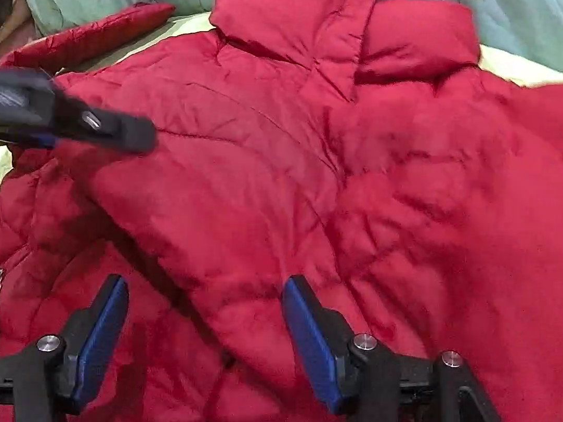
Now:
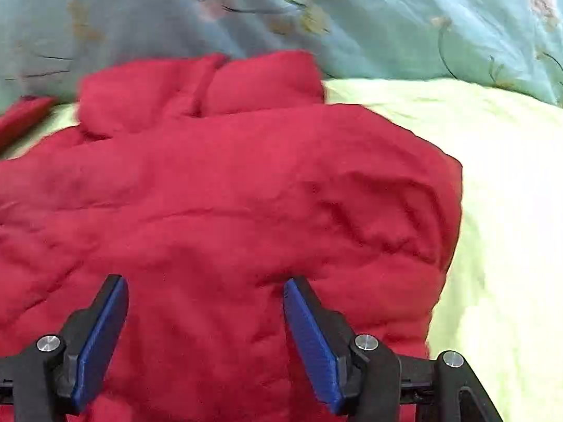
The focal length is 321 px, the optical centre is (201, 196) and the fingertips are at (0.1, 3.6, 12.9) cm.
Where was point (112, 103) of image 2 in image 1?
[262, 12]
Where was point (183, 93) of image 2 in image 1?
[346, 17]
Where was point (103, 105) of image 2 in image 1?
[250, 13]
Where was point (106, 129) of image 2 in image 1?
[256, 37]
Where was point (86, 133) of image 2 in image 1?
[227, 39]
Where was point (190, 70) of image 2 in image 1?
out of view
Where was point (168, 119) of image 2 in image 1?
[333, 39]
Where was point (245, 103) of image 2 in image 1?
[412, 41]
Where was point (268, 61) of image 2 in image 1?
[436, 6]
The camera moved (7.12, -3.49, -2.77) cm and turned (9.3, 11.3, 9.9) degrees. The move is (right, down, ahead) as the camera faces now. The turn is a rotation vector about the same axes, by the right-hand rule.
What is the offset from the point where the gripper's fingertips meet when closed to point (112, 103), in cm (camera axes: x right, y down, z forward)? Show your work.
In image 1: (262, 12)
Lens distortion: too large to triangulate
Depth ≈ 32.2 cm
Right of the camera ≈ -9.5 cm
Down from the camera ≈ -9.8 cm
Offset = (right, down, depth) - fingertips = (-9.5, -9.8, 32.2) - (0.1, 3.6, 12.9) = (-9.6, -13.4, 19.3) cm
Between the fingers? no
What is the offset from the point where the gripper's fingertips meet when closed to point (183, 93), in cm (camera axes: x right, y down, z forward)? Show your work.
In image 1: (346, 17)
Lens distortion: too large to triangulate
Depth ≈ 30.0 cm
Right of the camera ≈ -1.8 cm
Down from the camera ≈ -9.9 cm
Offset = (right, down, depth) - fingertips = (-1.8, -9.9, 30.0) - (0.1, 3.6, 12.9) = (-1.9, -13.5, 17.1) cm
Between the fingers? no
